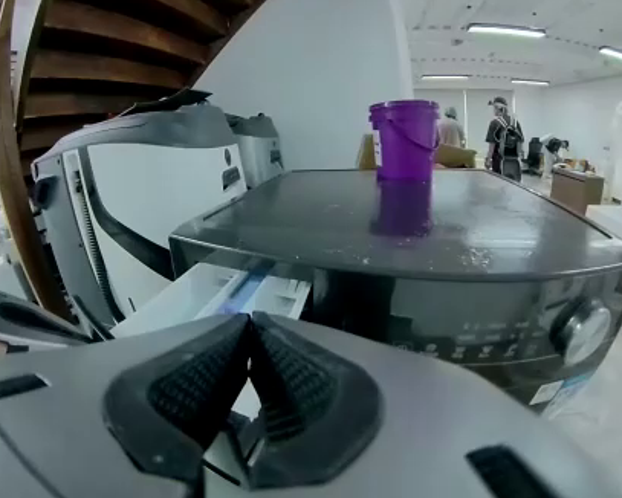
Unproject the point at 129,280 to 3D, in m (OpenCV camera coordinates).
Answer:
(-0.467, 0.105, 0.496)

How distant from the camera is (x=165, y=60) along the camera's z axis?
0.985 meters

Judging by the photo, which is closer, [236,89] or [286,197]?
[286,197]

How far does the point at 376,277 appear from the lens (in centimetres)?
20.2

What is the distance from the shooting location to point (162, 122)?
40.0 cm

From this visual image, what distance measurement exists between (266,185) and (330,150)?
1146 millimetres

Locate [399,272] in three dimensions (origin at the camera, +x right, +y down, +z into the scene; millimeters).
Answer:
(75, 21, 198)

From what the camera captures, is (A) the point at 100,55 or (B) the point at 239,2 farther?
(B) the point at 239,2

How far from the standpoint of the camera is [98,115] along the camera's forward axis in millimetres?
936

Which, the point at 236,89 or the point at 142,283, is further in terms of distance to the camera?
the point at 236,89

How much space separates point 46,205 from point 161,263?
0.468 metres

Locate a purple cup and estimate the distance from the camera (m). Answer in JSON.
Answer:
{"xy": [404, 144], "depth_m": 0.461}

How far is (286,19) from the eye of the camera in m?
1.037

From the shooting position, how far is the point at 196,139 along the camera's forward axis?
469mm

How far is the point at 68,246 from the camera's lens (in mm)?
469

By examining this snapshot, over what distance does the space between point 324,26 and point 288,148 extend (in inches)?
34.56

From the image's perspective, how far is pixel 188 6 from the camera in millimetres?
706

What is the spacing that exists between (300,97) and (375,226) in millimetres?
1432
